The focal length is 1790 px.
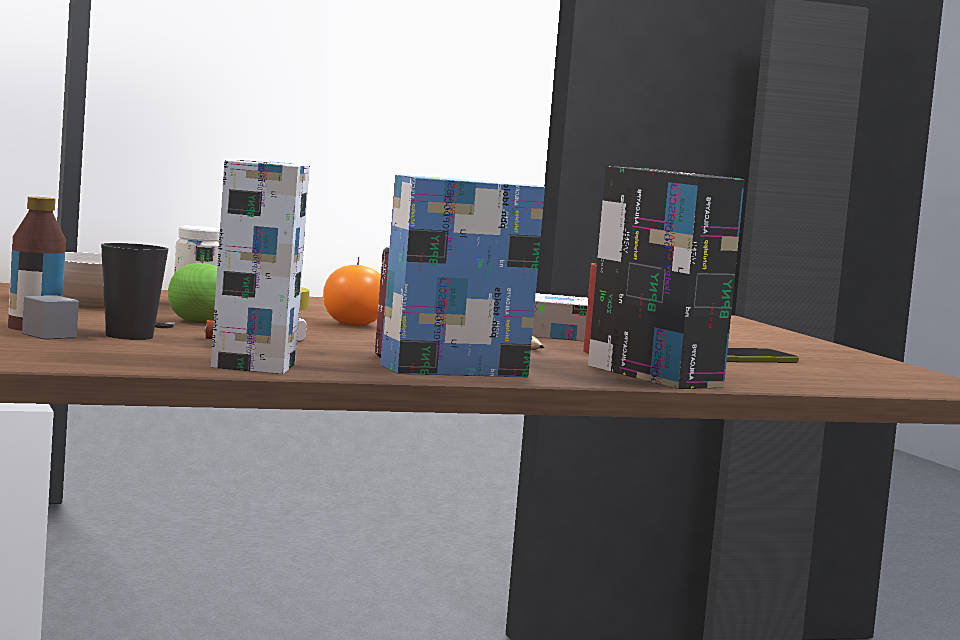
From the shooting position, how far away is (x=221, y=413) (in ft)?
19.764

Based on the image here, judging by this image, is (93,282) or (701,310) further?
(93,282)

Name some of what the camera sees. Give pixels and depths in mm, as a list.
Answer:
- box (461, 277): 1876 mm
- cube (50, 317): 1904 mm

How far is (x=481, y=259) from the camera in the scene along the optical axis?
1.881 m

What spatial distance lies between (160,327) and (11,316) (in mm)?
181

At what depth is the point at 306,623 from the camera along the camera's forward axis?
367.3 centimetres

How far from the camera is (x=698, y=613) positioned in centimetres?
375.3

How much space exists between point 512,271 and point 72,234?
9.083 feet

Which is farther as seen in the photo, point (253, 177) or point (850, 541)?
point (850, 541)

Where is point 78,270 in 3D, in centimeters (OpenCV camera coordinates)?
(-48.6, -6.0, 216.6)

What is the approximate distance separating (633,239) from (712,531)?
1858 millimetres

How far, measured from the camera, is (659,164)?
358.5 centimetres

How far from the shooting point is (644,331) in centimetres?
197.0

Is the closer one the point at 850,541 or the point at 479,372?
the point at 479,372

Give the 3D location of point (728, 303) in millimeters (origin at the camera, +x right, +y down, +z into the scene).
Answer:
(271, -18, 1949)

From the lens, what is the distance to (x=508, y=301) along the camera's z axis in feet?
6.231

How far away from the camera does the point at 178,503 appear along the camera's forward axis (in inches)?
183.12

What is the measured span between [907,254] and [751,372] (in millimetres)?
1804
